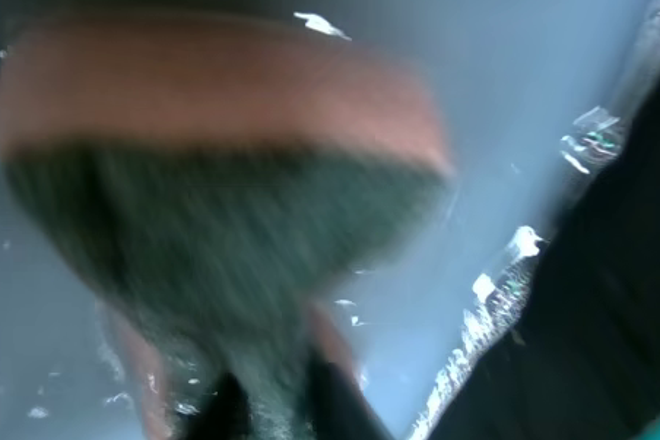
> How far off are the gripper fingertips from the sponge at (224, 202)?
1.7 in, roughly.
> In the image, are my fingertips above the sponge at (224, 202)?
No.
